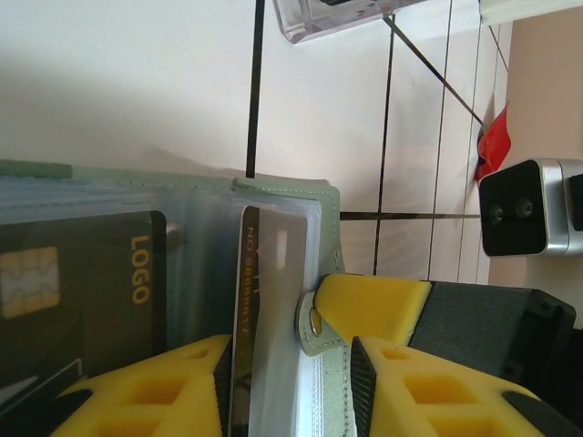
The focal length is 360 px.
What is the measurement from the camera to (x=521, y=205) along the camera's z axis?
0.525 feet

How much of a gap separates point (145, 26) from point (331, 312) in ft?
0.341

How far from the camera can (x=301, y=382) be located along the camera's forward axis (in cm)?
13.7

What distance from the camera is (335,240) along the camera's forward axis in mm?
148

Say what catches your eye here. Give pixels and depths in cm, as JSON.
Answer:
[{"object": "black card", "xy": [91, 300], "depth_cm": 7.5}, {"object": "sage-green card holder", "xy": [284, 193], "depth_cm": 12.5}]

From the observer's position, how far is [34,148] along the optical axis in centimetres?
6.8

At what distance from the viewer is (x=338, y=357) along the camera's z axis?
0.148 metres

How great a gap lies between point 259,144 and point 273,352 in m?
0.068

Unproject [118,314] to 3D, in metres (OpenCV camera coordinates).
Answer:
(-0.038, 0.021, 0.080)

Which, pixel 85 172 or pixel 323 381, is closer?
pixel 85 172

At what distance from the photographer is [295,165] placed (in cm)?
13.2

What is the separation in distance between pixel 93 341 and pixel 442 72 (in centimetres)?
27.4

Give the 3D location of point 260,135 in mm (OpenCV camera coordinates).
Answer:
(-9, -27, 116)

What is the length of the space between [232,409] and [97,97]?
0.259 ft

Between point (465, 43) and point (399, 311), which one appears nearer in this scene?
point (399, 311)

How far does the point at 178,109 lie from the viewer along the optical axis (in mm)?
91

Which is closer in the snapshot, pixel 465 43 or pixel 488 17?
pixel 465 43

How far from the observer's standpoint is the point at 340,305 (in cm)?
13.0
